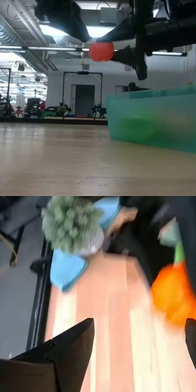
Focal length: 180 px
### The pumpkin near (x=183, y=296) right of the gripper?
yes

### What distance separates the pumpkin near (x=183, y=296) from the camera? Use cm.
11.2

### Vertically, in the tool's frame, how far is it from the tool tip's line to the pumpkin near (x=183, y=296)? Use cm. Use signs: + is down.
-1.6

